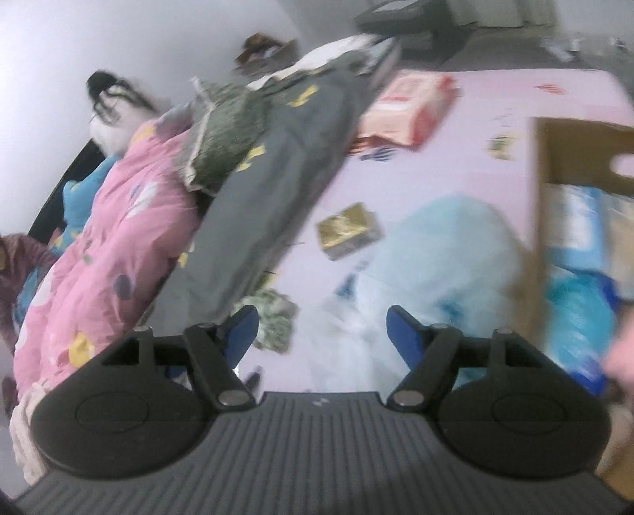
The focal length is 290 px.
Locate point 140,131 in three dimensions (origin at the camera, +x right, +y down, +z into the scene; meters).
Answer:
(-0.742, -0.463, 1.006)

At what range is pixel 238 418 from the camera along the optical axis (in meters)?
0.051

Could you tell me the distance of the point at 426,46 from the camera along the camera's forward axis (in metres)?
1.408

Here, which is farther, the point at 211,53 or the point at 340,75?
the point at 211,53

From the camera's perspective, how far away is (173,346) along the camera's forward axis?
78 mm

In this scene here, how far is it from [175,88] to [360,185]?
2.546m

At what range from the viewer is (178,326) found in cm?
40.4

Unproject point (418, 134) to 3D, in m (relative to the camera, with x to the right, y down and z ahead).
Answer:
(0.156, -0.173, 0.437)

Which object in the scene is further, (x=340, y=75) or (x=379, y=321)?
(x=340, y=75)

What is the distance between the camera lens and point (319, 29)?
2275 millimetres

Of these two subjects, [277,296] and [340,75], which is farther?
[340,75]

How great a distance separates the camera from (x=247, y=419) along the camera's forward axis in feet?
0.167

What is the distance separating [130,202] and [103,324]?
266 millimetres

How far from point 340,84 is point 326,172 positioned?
0.207m

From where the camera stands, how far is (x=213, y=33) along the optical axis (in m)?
2.209

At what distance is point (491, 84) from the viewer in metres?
0.445

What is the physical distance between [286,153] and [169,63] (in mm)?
2479

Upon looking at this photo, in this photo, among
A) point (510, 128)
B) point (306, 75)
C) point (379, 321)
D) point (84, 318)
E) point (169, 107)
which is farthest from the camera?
point (169, 107)

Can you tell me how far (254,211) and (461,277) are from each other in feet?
1.103

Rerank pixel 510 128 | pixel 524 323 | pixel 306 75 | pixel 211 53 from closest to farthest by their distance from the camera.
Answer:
pixel 524 323 → pixel 510 128 → pixel 306 75 → pixel 211 53

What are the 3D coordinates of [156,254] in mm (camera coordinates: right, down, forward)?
(-316, 21, 514)

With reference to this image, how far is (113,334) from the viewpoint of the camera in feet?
1.547

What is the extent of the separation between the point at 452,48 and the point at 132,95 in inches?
72.95
